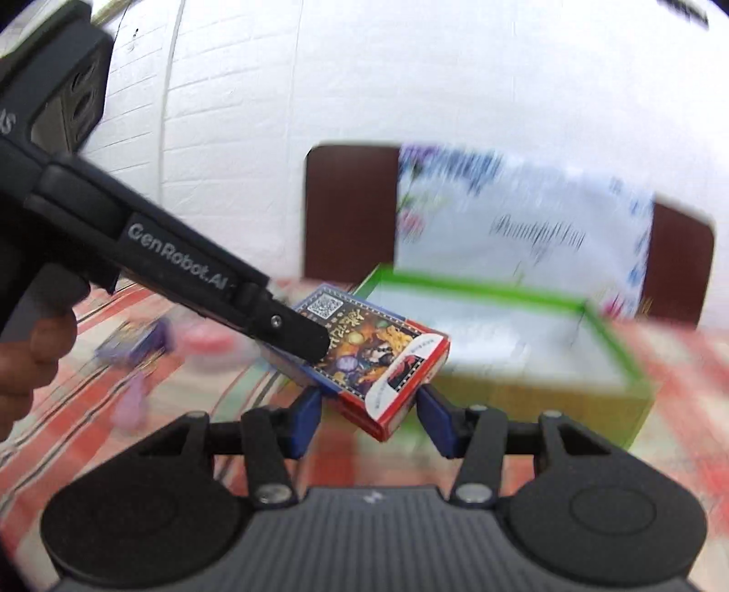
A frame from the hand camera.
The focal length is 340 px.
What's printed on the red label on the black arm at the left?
The label is white text: GenRobot.AI
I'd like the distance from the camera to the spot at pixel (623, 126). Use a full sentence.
The camera is separated from the spot at pixel (623, 126) by 42.8 centimeters.
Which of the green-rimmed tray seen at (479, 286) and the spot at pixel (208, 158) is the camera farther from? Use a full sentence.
Measured from the camera, the farther of the green-rimmed tray seen at (479, 286) and the spot at pixel (208, 158) is the spot at pixel (208, 158).
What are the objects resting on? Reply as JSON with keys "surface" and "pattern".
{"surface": "cloth-covered table", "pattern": "striped"}
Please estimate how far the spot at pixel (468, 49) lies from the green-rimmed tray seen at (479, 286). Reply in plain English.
Straight-line distance, the spot at pixel (468, 49) to the green-rimmed tray seen at (479, 286): 43.2 centimeters.
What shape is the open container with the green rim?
Rectangular
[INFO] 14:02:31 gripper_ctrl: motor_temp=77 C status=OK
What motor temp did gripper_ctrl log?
It logged a motor temp of 77 C.
